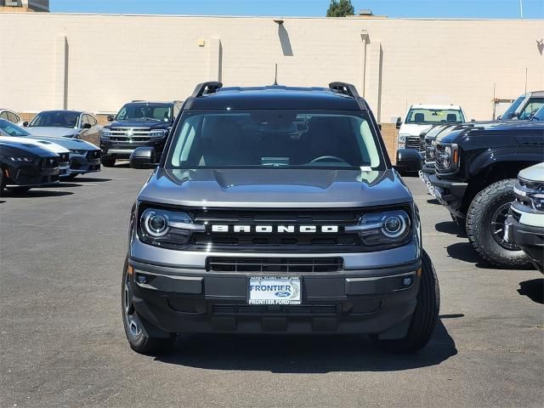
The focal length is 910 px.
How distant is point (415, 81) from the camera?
3919 centimetres

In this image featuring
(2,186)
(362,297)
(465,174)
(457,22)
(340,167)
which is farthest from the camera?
(457,22)

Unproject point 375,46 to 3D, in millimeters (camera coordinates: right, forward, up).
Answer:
(4458, 39094, 6807)

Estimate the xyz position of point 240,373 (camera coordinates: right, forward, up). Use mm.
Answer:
(-198, 5617, -1052)

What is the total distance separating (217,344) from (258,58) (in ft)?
113

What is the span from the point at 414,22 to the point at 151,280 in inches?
1390

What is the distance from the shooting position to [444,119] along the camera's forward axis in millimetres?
25422

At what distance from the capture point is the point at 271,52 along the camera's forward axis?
39656mm

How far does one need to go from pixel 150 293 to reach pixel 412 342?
5.73ft

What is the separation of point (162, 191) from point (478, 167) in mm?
5078

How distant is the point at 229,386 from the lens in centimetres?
535

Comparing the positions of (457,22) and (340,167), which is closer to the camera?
(340,167)

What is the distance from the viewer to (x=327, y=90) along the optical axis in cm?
769

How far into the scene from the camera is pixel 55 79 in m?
41.0

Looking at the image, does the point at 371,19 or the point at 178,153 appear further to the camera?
the point at 371,19

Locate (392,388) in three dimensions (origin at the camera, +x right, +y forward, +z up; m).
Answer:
(0.71, 5.34, -1.08)

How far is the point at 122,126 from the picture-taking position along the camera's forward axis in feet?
86.4

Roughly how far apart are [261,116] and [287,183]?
117 centimetres

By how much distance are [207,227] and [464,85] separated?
1369 inches

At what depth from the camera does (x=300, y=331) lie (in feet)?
17.8

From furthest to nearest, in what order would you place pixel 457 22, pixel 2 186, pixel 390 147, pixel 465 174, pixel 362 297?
pixel 457 22, pixel 390 147, pixel 2 186, pixel 465 174, pixel 362 297

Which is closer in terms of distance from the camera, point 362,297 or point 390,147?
point 362,297

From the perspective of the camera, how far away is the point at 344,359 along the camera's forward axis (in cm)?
598
